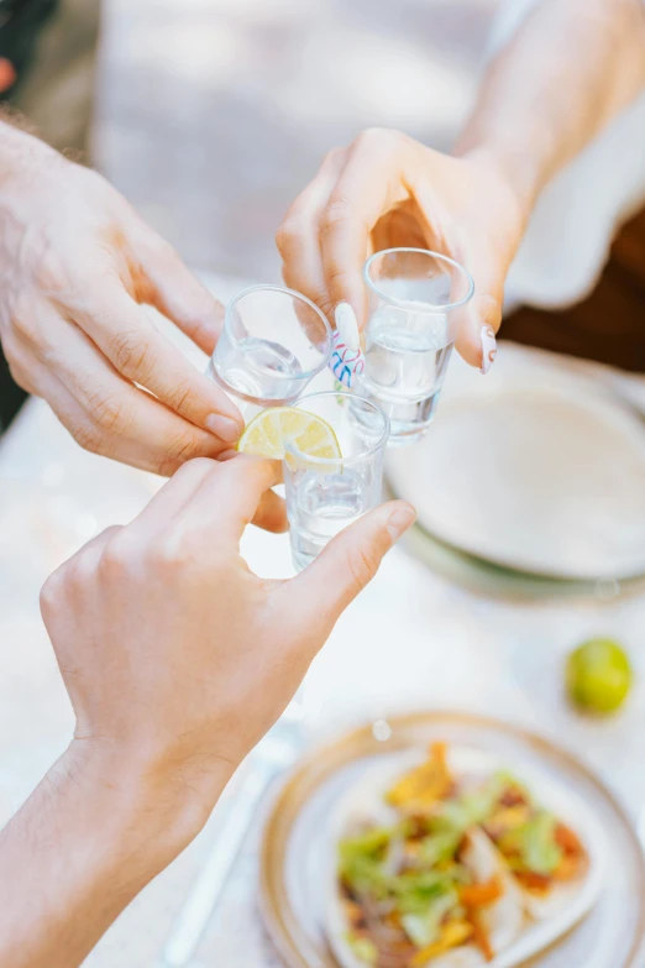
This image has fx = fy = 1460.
Question: Quick one: depth of the surface at (638, 153)?
Answer: 37.3 inches

Question: Determine whether the green lime is positioned at a distance of less than 40 inches from the camera.
Answer: Yes

Question: Can you tell me whether the surface at (550, 726) or the lemon wedge on glass rim is closer to the camera?
Answer: The lemon wedge on glass rim

